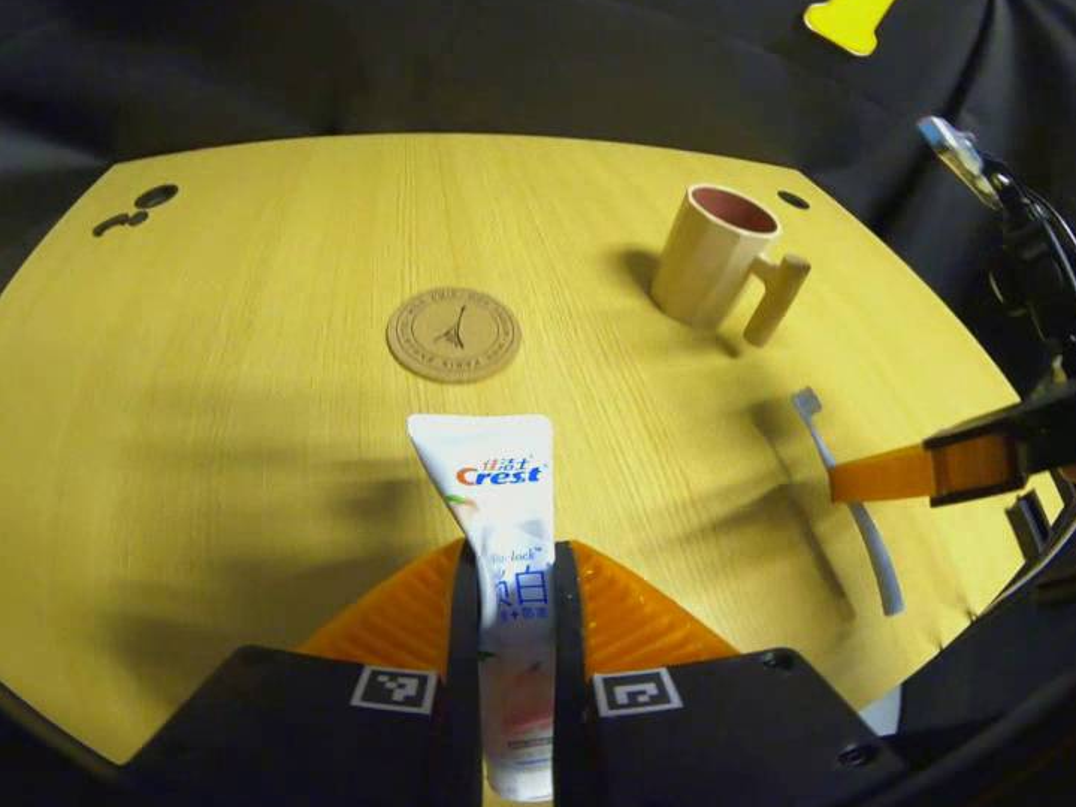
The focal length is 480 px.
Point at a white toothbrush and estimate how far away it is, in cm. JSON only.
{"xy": [806, 401], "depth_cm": 32.2}
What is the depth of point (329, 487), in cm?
23.2
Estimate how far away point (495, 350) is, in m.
0.316
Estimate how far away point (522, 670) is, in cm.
9.5
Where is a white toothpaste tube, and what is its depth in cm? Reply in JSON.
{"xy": [487, 453], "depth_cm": 13.2}
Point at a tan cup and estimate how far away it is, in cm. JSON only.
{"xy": [727, 229], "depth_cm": 29.8}
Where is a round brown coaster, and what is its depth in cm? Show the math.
Pixel: (455, 326)
Endpoints: (387, 334), (519, 334)
Span in pixels = 519 - 387 = 132 px
Real span: about 9.0 cm
Distance from the camera = focal length * real span / span in pixels = 480 * 9.0 / 132 = 32.7 cm
